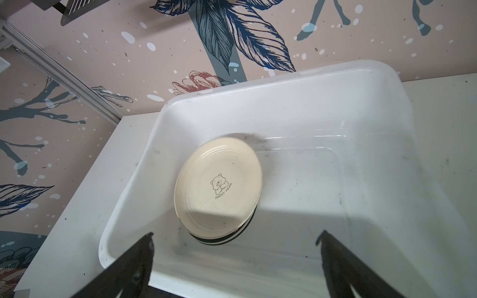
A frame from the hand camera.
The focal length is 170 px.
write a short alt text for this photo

a cream plate with a little animal drawing sits in a white plastic tub, in front of a pink wall with leafy patterns.

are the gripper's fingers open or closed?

open, spread wide apart

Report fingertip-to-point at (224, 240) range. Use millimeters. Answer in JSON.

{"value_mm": 240}

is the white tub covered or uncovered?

it's uncovered, so you can see right into it.

